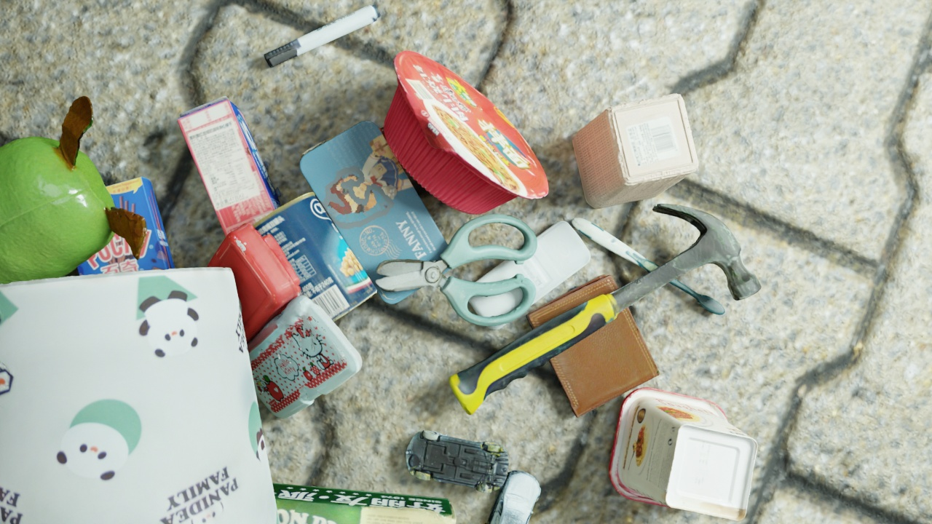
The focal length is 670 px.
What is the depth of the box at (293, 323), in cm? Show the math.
Edge pixels: (219, 245), (327, 393)
True size ≈ 16.6 cm
Size in the image = √((327 − 219)² + (393 − 245)²) = 183 px
Depth = focal length × true size / size in the image = 670 × 16.6 / 183 = 60.8 cm
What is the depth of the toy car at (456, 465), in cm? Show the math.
Edge pixels: (406, 450), (508, 471)
True size ≈ 10.7 cm
Size in the image = √((508 − 406)² + (471 − 450)²) = 104 px
Depth = focal length × true size / size in the image = 670 × 10.7 / 104 = 68.9 cm
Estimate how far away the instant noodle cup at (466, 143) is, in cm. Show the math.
Edge pixels: (399, 53), (542, 197)
True size ≈ 19.7 cm
Size in the image = √((542 − 399)² + (197 − 53)²) = 203 px
Depth = focal length × true size / size in the image = 670 × 19.7 / 203 = 65.0 cm
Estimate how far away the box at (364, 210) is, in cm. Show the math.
Edge pixels: (349, 127), (429, 260)
True size ≈ 15.4 cm
Size in the image = √((429 − 349)² + (260 − 127)²) = 155 px
Depth = focal length × true size / size in the image = 670 × 15.4 / 155 = 66.6 cm
